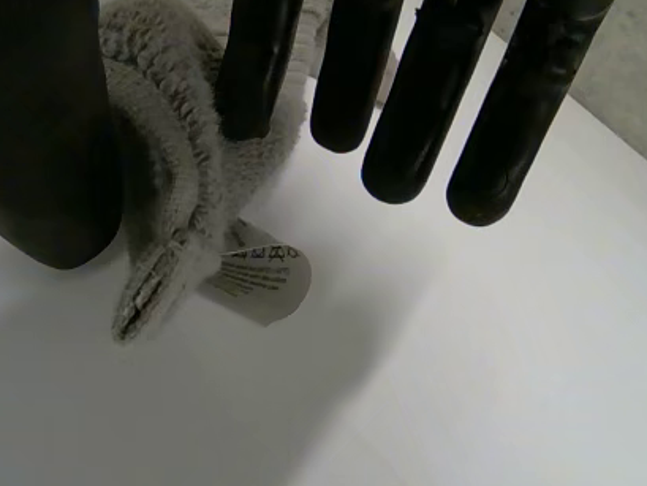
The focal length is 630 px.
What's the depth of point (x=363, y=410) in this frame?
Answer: I'd say 17 centimetres.
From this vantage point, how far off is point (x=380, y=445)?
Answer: About 17 centimetres.
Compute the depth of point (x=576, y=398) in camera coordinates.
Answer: That's 23 centimetres.
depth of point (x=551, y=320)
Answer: Somewhere near 26 centimetres.
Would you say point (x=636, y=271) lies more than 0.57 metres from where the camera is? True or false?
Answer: false
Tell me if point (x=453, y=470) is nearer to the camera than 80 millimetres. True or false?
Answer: false
